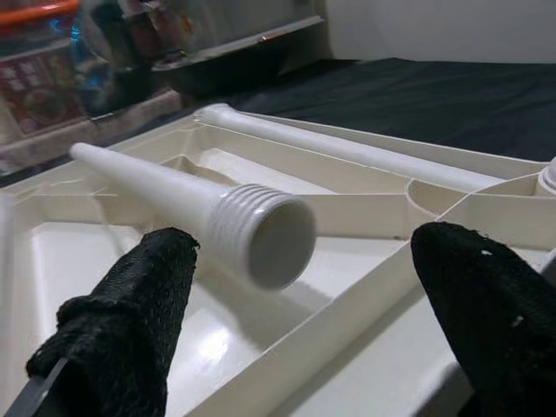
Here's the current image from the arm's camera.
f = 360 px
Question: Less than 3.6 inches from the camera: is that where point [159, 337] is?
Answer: Yes

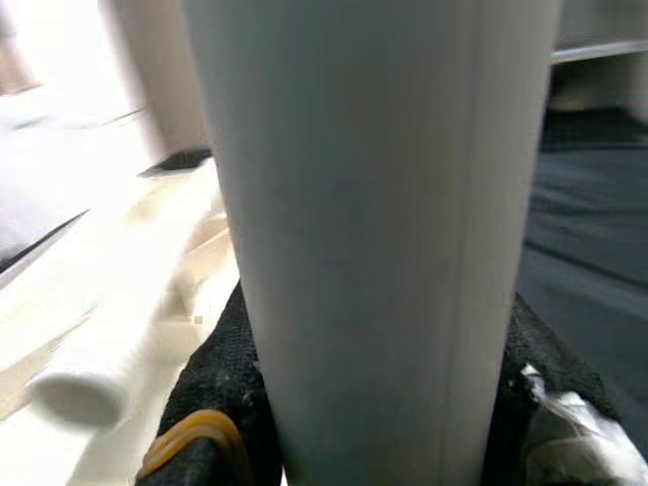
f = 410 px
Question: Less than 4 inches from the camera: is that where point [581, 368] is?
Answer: Yes

